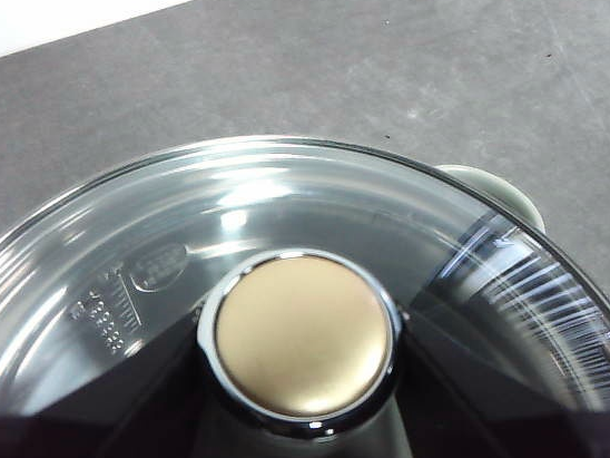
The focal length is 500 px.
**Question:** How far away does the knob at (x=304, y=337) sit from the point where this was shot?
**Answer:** Looks like 0.099 m.

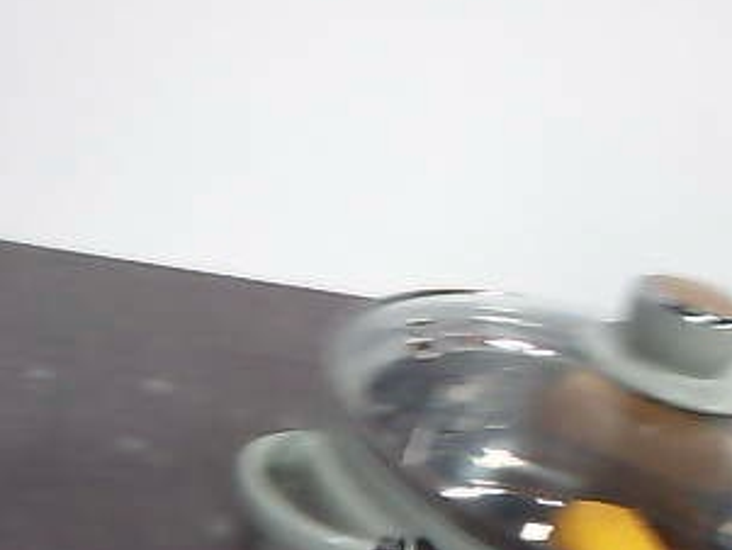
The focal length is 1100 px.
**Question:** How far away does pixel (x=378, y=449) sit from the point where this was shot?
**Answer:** Looks like 0.337 m.

